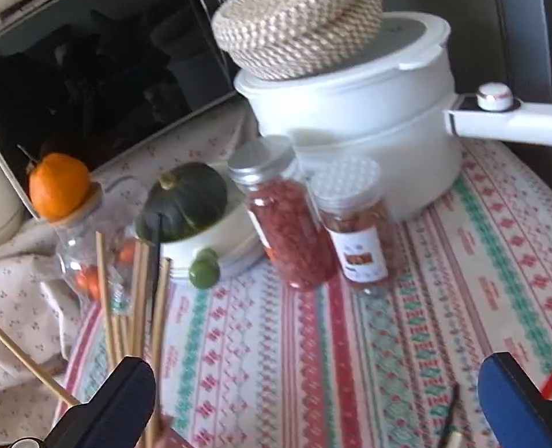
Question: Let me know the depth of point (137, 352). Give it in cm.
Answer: 20.1 cm or so.

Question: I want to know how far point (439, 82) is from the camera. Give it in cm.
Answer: 37.6 cm.

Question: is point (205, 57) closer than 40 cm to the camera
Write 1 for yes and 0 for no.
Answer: 0

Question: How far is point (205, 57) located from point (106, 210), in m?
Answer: approx 0.258 m

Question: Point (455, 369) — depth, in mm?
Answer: It's 296 mm away.

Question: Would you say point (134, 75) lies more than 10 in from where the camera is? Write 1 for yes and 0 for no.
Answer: 1

